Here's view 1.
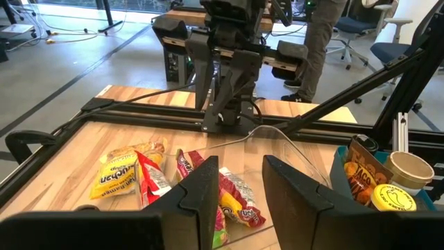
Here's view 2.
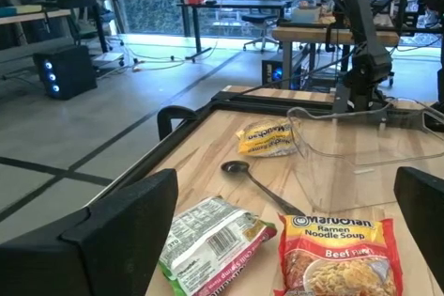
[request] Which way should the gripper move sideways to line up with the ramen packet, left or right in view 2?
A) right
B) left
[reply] A)
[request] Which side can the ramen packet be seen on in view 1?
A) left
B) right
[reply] A)
